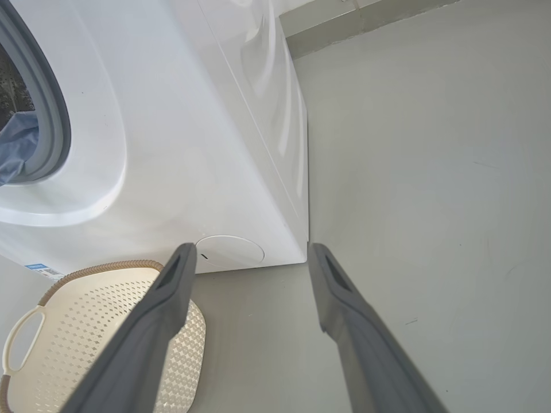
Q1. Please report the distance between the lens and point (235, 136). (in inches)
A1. Somewhere near 10.1 inches.

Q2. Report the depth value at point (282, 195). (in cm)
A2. Depth: 35.8 centimetres.

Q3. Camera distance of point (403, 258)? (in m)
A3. Approximately 0.417 metres.

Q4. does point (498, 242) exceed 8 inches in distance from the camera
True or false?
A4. True

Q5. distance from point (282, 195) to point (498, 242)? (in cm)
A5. Straight line: 28.8 centimetres.

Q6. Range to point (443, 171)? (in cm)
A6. 47.5 centimetres.

